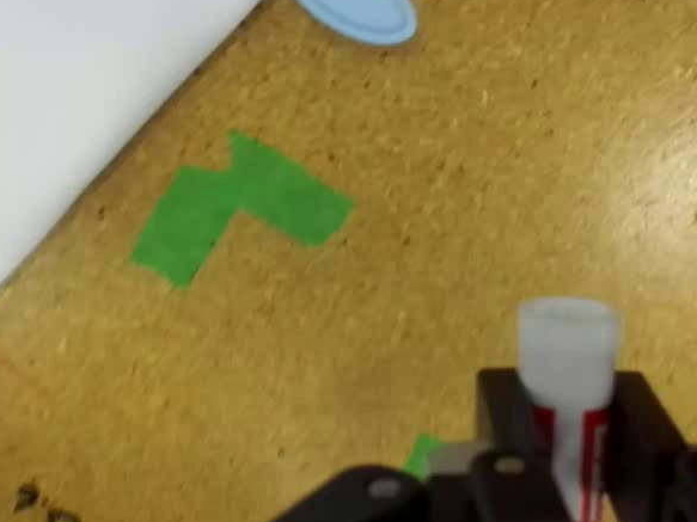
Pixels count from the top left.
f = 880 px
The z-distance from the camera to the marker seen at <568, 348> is 6.0 in.
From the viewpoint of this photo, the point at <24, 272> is 11.4 in away.
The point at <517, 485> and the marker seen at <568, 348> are 1.6 in apart.
